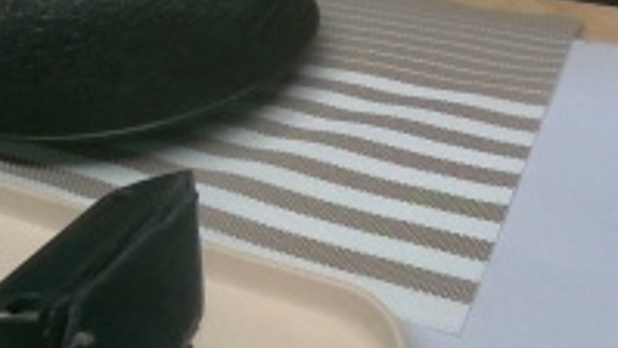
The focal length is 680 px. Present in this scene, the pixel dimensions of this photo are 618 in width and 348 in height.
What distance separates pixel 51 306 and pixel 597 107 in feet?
1.019

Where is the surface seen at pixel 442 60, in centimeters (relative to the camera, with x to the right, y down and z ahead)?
(7.6, -6.4, 37.4)

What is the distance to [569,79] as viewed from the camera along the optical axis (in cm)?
34.6

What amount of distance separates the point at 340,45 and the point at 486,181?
0.486ft

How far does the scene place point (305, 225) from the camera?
0.279 m

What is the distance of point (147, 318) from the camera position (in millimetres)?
81

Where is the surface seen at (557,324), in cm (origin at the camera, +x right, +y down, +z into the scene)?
(8.6, 5.2, 22.4)

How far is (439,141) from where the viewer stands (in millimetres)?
314

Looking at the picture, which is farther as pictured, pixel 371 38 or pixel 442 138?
pixel 371 38

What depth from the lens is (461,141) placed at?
1.025 feet

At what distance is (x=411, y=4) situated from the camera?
45.3cm

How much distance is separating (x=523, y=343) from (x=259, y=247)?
4.25 inches

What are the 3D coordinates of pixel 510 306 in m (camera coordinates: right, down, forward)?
(0.072, 0.047, 0.233)

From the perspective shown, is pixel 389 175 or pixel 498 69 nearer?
pixel 389 175

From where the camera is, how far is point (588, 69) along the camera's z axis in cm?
35.2

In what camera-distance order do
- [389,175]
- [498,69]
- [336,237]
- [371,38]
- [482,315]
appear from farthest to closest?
[371,38]
[498,69]
[389,175]
[336,237]
[482,315]

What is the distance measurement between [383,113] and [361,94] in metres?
0.022

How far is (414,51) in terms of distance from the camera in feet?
1.263

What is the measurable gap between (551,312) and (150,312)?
184mm

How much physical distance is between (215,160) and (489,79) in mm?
149

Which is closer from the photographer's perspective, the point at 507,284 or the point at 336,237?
the point at 507,284

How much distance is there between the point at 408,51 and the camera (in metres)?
0.386

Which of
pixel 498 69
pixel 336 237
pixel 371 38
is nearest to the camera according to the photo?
pixel 336 237
